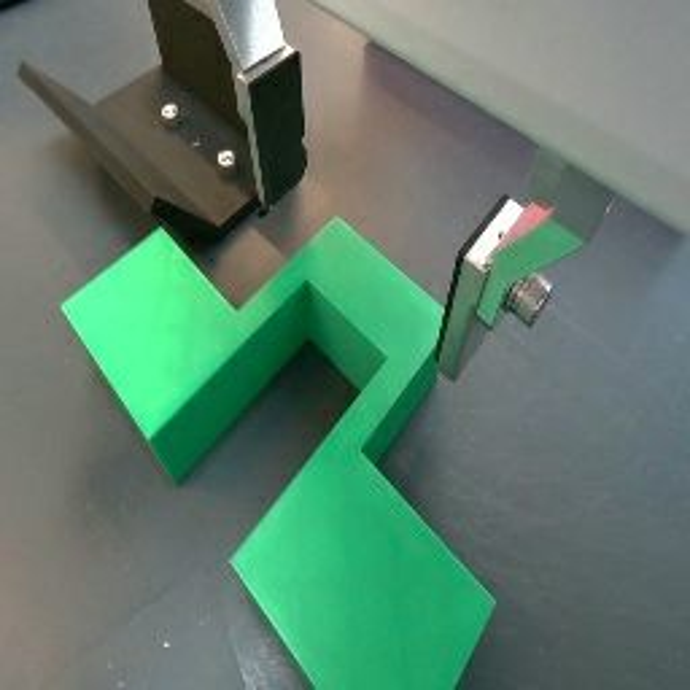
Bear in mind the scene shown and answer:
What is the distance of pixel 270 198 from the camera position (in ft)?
0.57

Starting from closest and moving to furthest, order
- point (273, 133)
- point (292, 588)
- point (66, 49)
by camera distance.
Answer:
point (292, 588) → point (273, 133) → point (66, 49)

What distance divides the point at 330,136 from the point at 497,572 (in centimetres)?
20.0

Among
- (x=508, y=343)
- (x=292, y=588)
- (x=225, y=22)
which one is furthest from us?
(x=508, y=343)

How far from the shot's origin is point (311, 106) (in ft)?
0.89

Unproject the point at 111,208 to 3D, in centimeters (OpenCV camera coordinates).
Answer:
(-12.1, -5.5, 22.5)

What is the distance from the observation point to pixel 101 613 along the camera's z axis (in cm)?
13.9

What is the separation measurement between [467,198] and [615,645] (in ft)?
0.55

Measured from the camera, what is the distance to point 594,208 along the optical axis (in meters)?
0.09

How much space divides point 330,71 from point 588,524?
25.4 cm

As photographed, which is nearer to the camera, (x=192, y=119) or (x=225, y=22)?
(x=225, y=22)

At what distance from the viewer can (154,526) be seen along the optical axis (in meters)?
0.15

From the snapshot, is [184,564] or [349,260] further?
[349,260]

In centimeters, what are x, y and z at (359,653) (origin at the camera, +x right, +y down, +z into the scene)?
(0.6, 6.0, 10.9)

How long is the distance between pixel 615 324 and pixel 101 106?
30.0cm

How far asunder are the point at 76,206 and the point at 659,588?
0.29 meters

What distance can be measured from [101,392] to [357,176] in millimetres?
155

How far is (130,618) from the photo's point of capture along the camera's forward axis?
139 mm

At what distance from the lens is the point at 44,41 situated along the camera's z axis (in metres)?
0.30

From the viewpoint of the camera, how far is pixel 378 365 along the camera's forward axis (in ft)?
0.52

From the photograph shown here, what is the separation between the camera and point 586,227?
0.293 ft

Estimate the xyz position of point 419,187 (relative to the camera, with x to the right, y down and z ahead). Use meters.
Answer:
(0.046, -0.067, 0.237)

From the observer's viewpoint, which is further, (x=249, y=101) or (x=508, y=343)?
(x=508, y=343)
